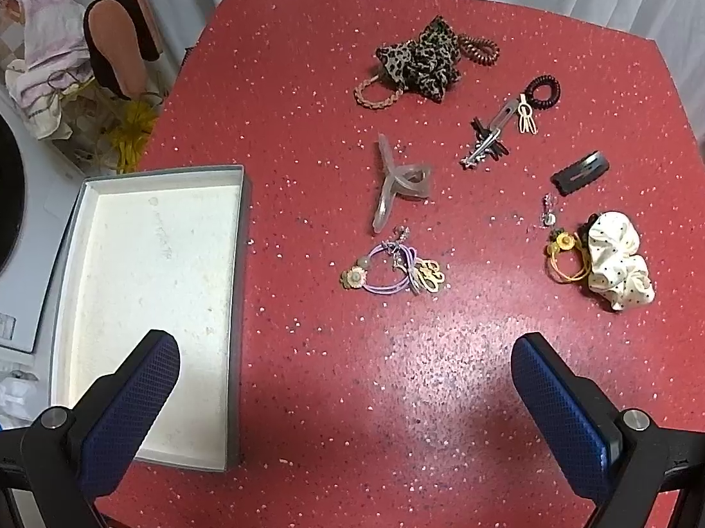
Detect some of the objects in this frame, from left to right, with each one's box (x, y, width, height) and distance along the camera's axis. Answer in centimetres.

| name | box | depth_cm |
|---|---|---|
| white rectangular tray | [51, 166, 198, 305] | 38.5 |
| purple hair tie | [340, 227, 105, 68] | 35.8 |
| leopard print scrunchie | [353, 15, 146, 95] | 42.1 |
| clear plastic hair clip | [373, 134, 58, 100] | 37.5 |
| yellow hair tie | [546, 230, 45, 53] | 35.3 |
| black hair clip | [551, 151, 58, 46] | 38.1 |
| white scrunchie | [588, 211, 67, 100] | 29.8 |

